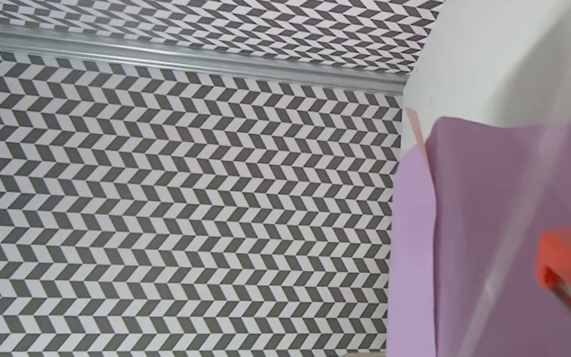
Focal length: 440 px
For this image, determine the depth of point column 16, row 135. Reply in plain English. Judging by eye, point column 16, row 135 is 889 mm from the camera.
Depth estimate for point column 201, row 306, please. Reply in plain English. In camera coordinates, point column 201, row 306 has a depth of 835 mm.
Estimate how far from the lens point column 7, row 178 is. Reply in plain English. In camera coordinates, point column 7, row 178 has a depth of 881 mm.
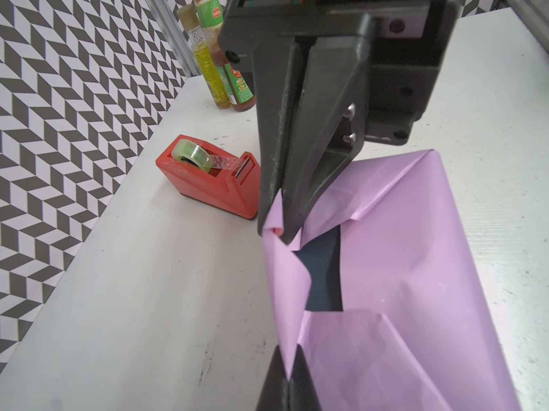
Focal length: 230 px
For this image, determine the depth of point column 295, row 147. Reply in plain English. Judging by eye, point column 295, row 147 is 99 mm from the camera.
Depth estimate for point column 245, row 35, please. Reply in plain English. In camera coordinates, point column 245, row 35 has a depth of 113 mm.
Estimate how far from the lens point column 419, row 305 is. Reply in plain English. In camera coordinates, point column 419, row 305 has a depth of 86 mm.
